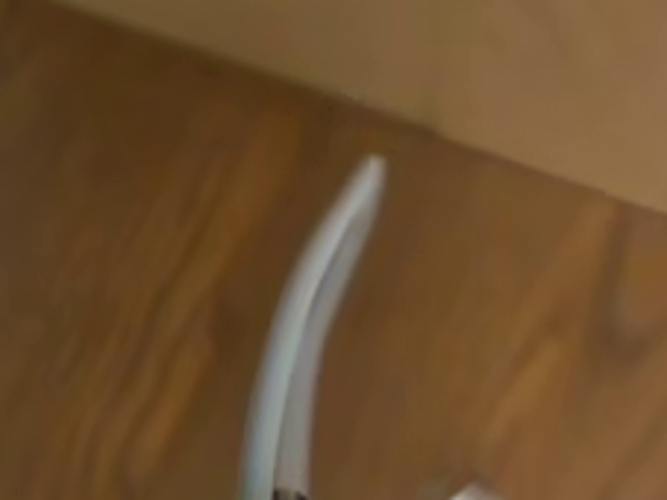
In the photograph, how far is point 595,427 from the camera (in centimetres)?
53.9

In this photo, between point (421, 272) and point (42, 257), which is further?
point (42, 257)

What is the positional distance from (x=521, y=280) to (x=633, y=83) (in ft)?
0.482

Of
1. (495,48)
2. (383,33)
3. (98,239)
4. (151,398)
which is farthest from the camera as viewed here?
(98,239)

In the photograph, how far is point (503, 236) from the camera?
0.586 m

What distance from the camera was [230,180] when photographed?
0.626 metres

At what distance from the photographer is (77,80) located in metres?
0.673

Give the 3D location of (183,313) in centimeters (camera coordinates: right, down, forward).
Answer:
(-9.5, 4.0, 59.5)

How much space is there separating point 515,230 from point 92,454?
28.8 cm

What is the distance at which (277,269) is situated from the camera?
598 millimetres

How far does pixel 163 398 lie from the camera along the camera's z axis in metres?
0.576

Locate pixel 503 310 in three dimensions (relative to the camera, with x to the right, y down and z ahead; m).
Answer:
(0.097, 0.035, 0.570)

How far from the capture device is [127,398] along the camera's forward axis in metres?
0.579

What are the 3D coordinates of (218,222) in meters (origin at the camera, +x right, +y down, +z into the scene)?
(-0.075, -0.018, 0.616)

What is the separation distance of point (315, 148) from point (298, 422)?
179 mm

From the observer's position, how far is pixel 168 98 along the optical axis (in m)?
0.657

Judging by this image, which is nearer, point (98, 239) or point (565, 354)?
point (565, 354)

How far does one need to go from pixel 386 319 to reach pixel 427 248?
5.1 centimetres

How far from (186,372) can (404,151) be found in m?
0.195

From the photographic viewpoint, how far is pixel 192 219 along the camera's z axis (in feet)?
2.032

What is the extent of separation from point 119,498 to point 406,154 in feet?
0.906

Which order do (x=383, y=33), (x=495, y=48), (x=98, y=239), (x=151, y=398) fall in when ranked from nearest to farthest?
1. (x=495, y=48)
2. (x=383, y=33)
3. (x=151, y=398)
4. (x=98, y=239)
